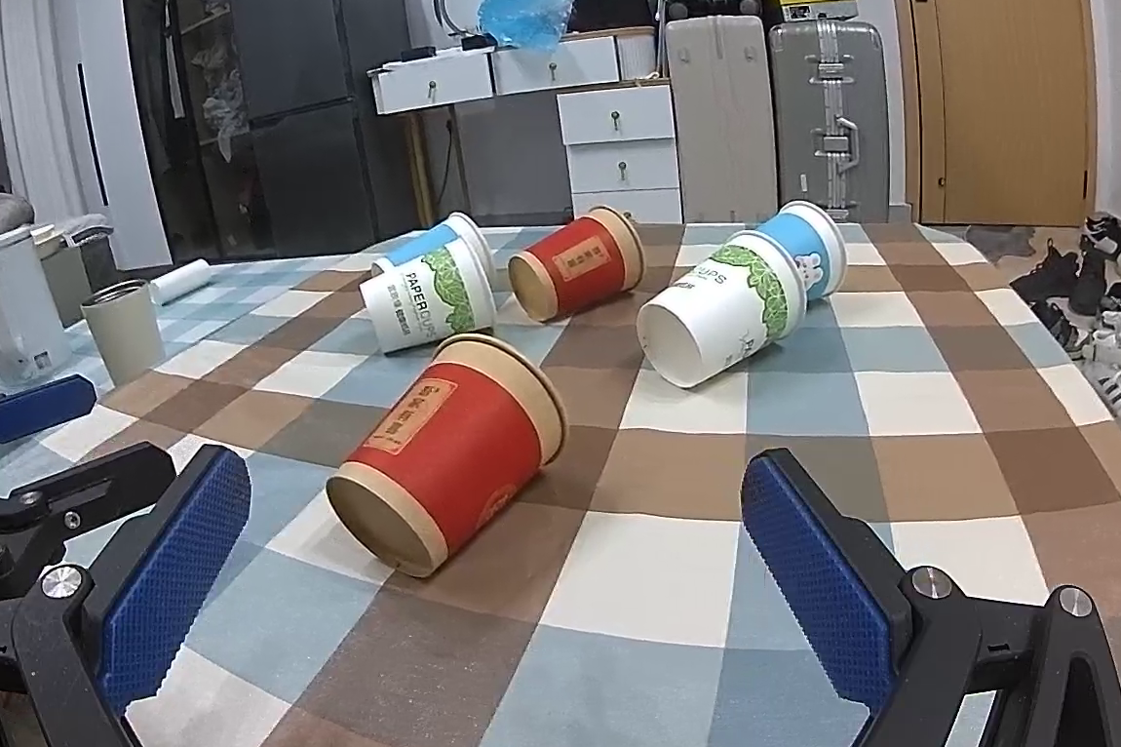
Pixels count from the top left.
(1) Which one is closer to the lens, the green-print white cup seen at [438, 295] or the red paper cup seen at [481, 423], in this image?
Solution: The red paper cup
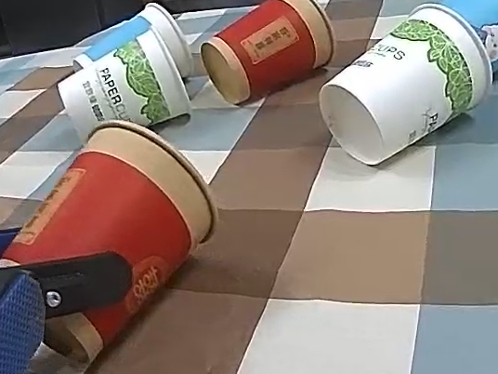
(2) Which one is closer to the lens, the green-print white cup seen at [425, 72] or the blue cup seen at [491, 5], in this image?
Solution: The green-print white cup
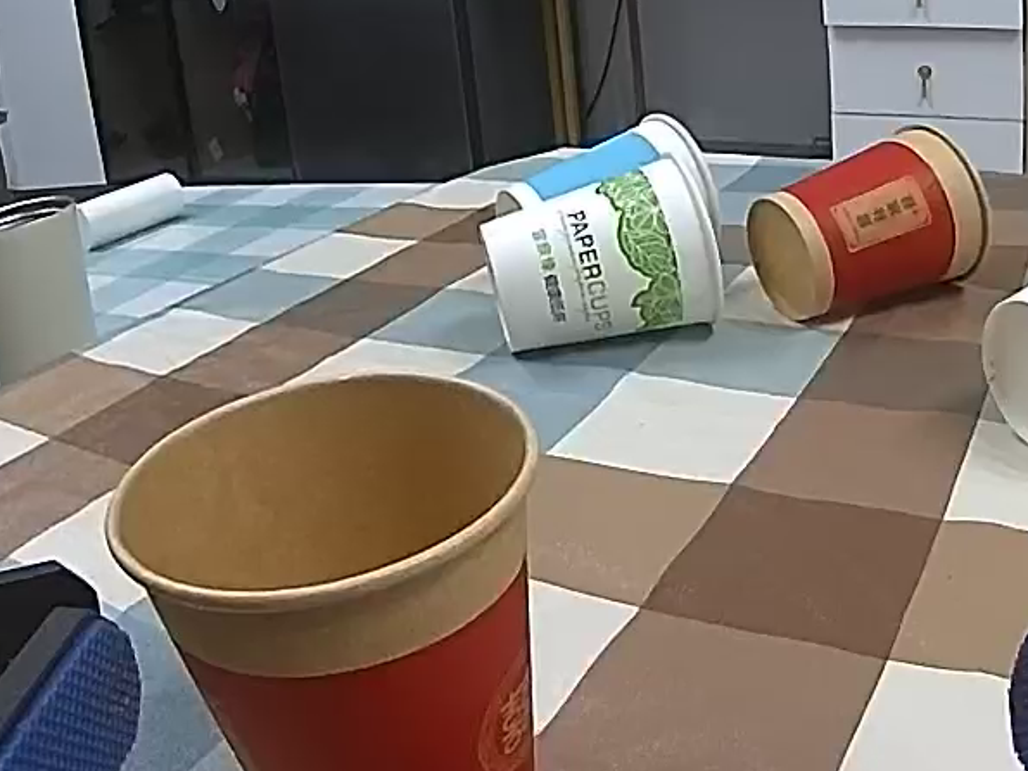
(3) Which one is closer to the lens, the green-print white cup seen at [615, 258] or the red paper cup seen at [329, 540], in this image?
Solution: The red paper cup
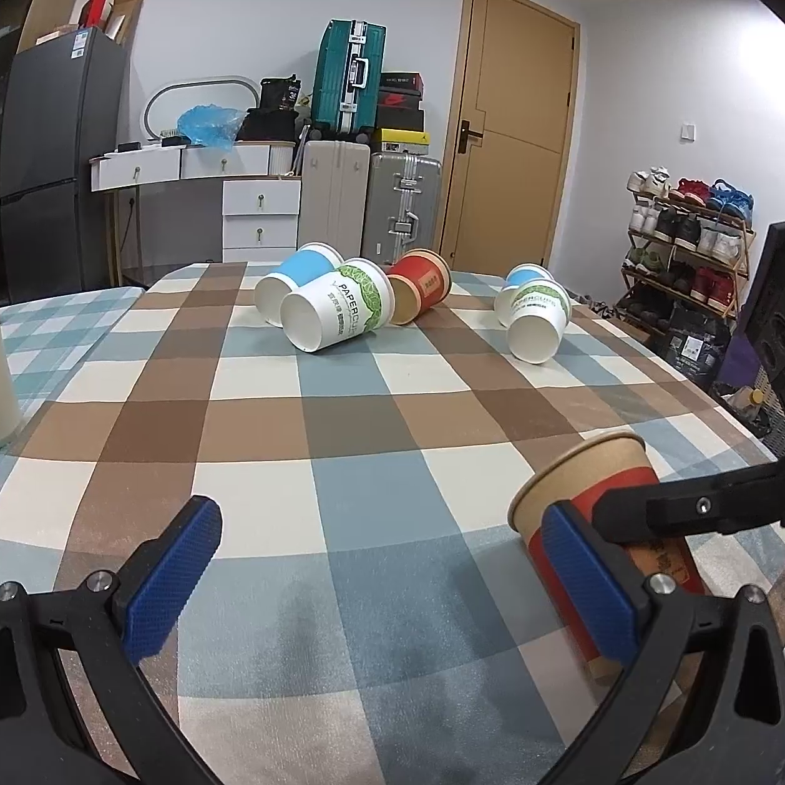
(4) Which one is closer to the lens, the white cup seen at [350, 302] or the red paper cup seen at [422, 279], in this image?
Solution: The white cup
